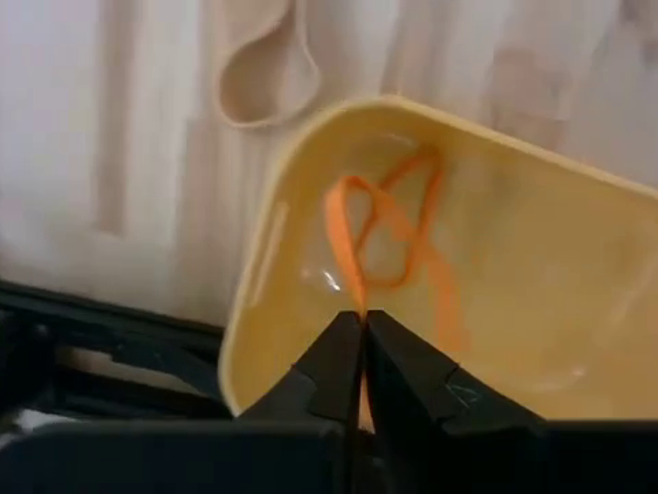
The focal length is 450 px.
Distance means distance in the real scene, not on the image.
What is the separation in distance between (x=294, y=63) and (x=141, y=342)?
0.167 meters

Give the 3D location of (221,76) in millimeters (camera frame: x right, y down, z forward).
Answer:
(-50, -79, 205)

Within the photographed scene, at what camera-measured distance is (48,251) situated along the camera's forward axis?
0.792 feet

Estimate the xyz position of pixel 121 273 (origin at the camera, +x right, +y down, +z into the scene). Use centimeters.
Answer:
(-11.6, 1.5, 24.6)

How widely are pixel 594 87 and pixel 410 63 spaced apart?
85 mm

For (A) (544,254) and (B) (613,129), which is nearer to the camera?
(B) (613,129)

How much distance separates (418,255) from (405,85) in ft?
0.279

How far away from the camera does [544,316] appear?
0.247 m

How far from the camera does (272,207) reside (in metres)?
0.156

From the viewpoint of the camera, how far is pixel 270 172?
0.728ft

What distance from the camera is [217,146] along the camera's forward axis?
0.714 ft

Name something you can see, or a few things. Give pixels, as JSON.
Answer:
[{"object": "tan band", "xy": [266, 69]}, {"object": "orange rubber band", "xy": [380, 239]}]

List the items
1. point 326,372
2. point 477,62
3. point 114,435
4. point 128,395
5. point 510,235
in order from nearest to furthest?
1. point 114,435
2. point 326,372
3. point 477,62
4. point 510,235
5. point 128,395

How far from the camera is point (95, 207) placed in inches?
9.09

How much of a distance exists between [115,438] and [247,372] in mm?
158

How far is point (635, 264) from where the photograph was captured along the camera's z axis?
0.234 m

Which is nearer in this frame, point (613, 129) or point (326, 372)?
point (326, 372)

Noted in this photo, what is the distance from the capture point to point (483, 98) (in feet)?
0.678
